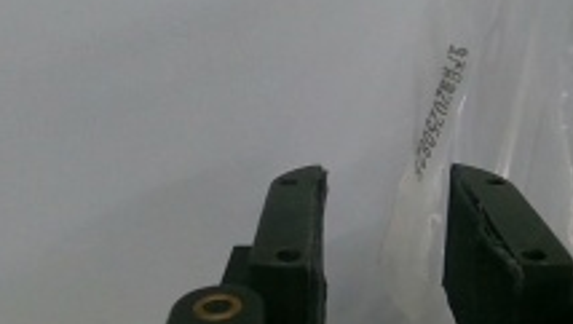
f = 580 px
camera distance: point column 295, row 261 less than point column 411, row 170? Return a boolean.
True
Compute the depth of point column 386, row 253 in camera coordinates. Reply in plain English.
Roughly 4.9 inches.
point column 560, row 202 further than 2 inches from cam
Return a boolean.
True
